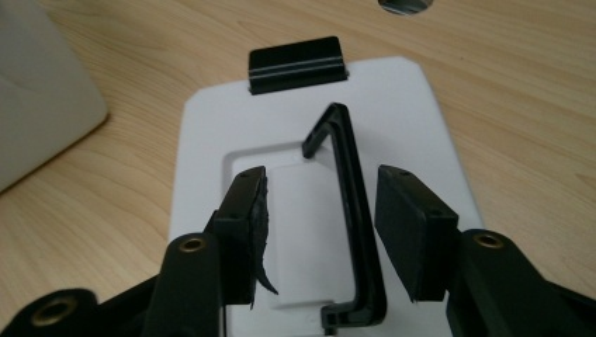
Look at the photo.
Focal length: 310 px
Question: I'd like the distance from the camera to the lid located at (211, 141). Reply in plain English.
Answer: Along the camera's viewing axis, the lid located at (211, 141) is 20.3cm out.

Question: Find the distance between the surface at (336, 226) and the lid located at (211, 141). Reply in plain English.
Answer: The estimated distance from the lid located at (211, 141) to the surface at (336, 226) is 9.9cm.

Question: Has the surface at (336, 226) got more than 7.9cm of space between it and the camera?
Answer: Yes

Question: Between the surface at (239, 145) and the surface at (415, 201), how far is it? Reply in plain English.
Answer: Straight-line distance, the surface at (415, 201) to the surface at (239, 145): 14.2cm.

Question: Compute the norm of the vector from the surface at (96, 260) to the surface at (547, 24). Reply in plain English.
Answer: A straight line from the surface at (96, 260) to the surface at (547, 24) would be 37.8cm long.

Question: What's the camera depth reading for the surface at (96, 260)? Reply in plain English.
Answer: The surface at (96, 260) has a depth from the camera of 20.6cm.

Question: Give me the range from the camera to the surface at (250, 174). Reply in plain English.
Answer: The distance from the camera to the surface at (250, 174) is 10.0cm.

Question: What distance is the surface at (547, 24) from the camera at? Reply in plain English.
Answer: The image puts the surface at (547, 24) at a depth of 23.8cm.

